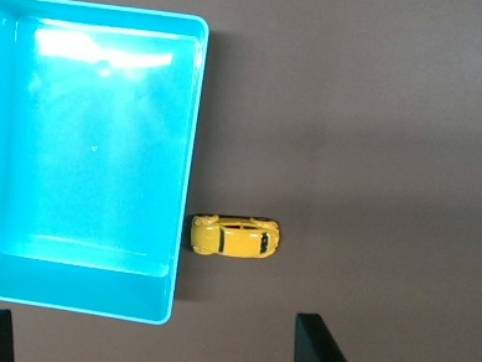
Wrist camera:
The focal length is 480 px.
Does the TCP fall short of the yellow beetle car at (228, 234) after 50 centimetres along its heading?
Nope.
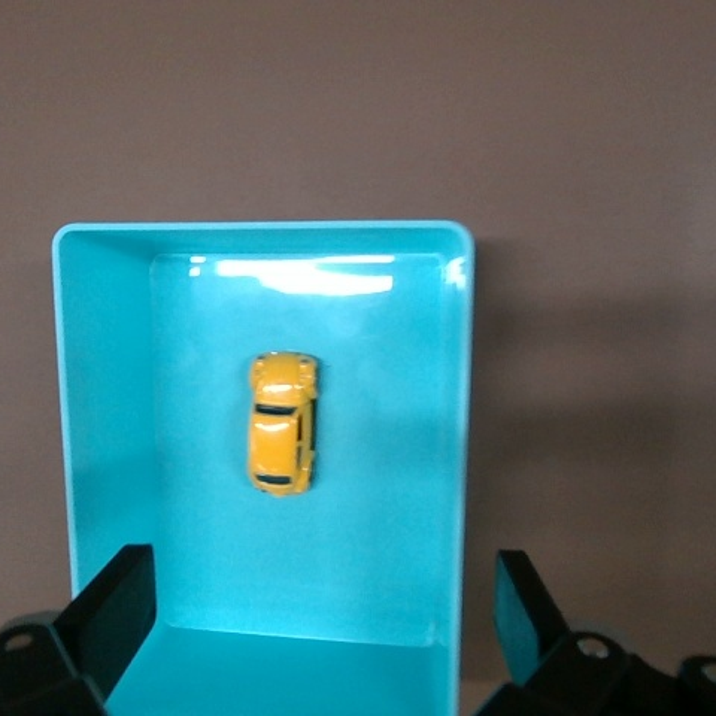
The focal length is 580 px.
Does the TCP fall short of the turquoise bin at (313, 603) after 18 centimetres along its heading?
Yep.
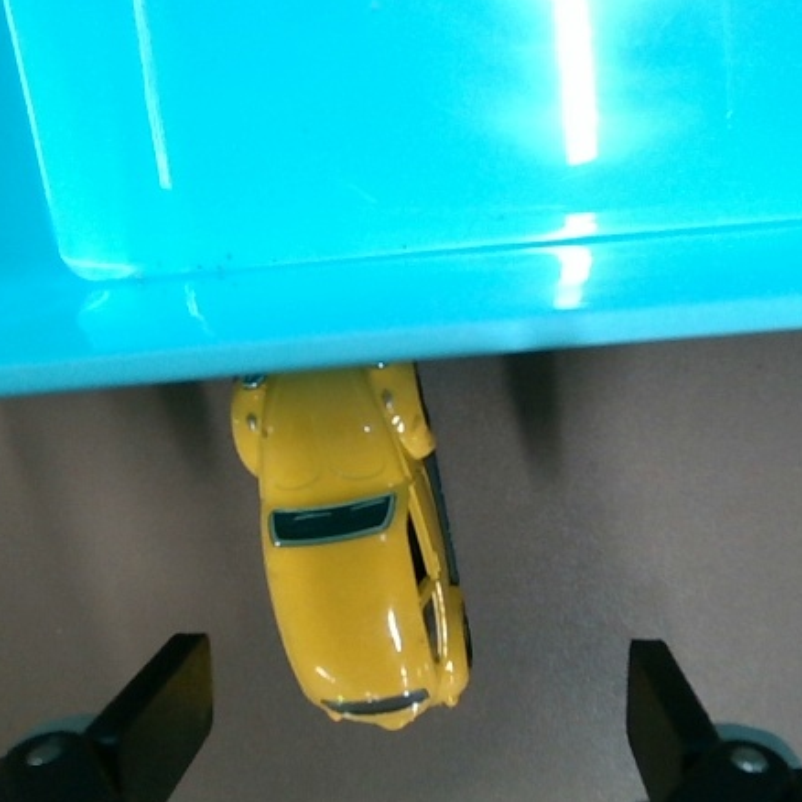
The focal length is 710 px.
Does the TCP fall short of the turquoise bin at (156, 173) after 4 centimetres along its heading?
Nope.
